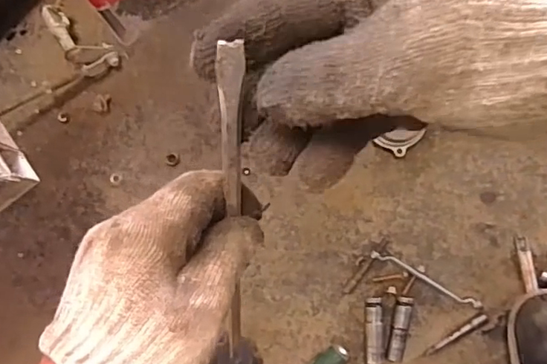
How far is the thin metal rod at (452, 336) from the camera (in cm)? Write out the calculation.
Edge pixels: (422, 354), (487, 316)
Real size ≈ 8.9 cm
Size in pixels = √((487 − 422)² + (354 − 316)²) = 75 px
Focal length ≈ 520 px
Depth = focal length × real size / size in pixels = 520 × 8.9 / 75 = 61.7 cm
